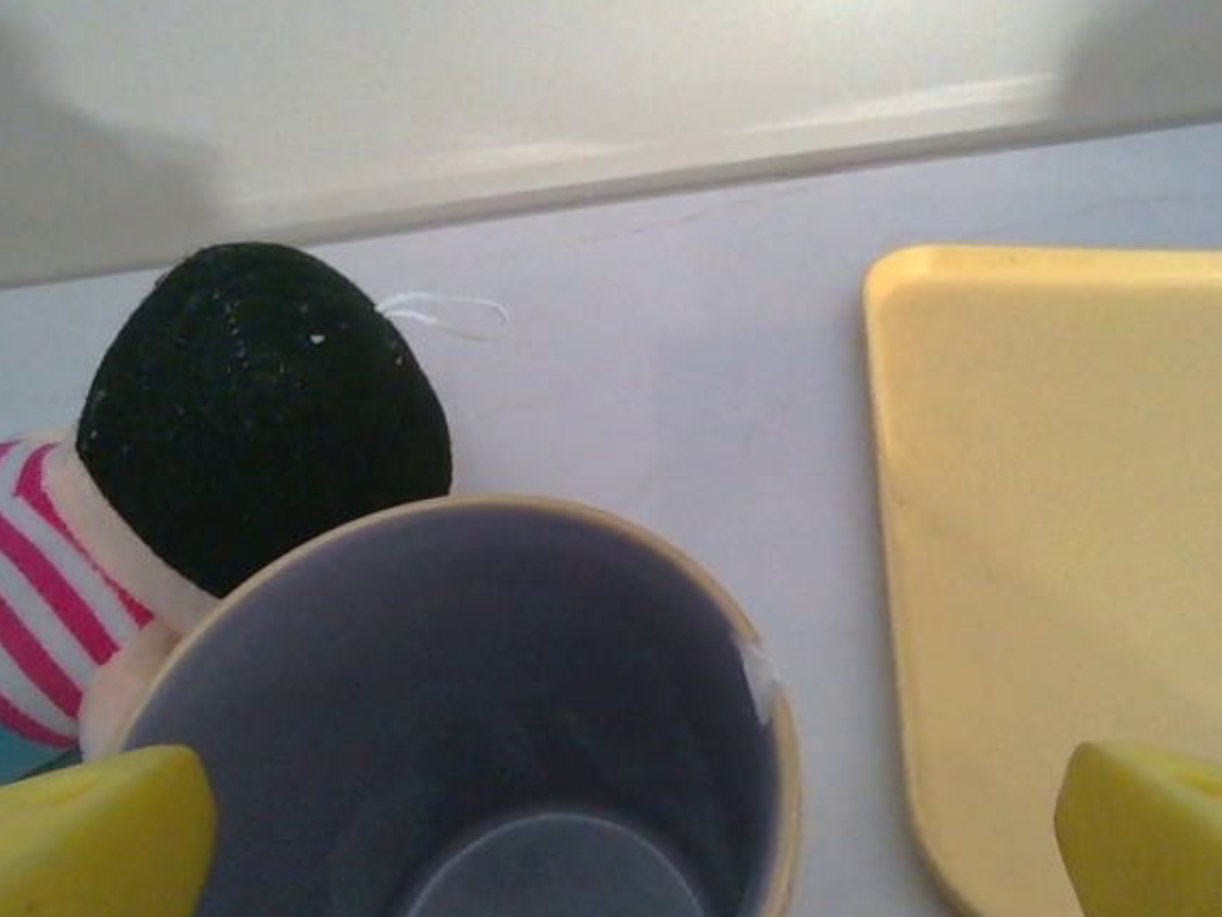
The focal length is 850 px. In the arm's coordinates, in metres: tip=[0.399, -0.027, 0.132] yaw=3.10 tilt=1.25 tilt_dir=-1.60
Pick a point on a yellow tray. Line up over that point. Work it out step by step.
Yellow tray: at (1093, 410)
Spot straight below the gripper: below the image
Gap right in the image ≈ 0.157 m
Gap up in the image ≈ 0.184 m
Image right, in the arm's axes = (cos(yaw), sin(yaw)) = (cos(3.10), sin(3.10)) = (-0.999, 0.042)
Image up, in the arm's axes = (-sin(yaw), cos(yaw)) = (-0.042, -0.999)
Move = gap right × image right + gap up × image up = 0.157 × (-0.999, 0.042) + 0.184 × (-0.042, -0.999) = (-0.165, -0.177) m
New position = tip + move = (0.399, -0.027) + (-0.165, -0.177) = (0.234, -0.204) m
Length of the move = √((-0.165)² + (-0.177)²) = 0.242 m
Lined up before the move (within 0.02 m)? 0.242 ≥ 0.02, so no
